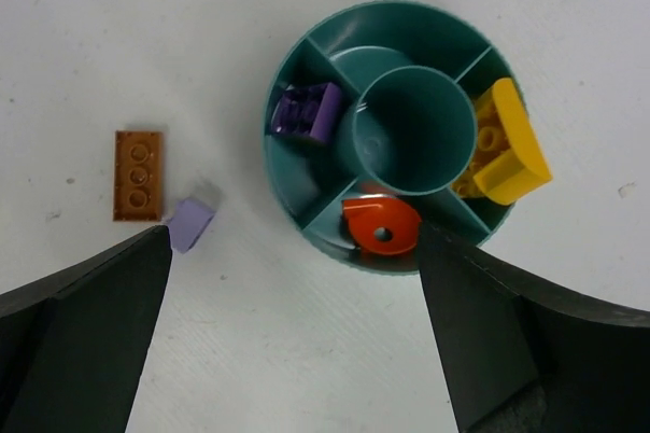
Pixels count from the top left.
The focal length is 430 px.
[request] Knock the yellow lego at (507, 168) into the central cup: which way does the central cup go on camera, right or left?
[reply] Left
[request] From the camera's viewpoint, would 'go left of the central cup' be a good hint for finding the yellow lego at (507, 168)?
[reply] No
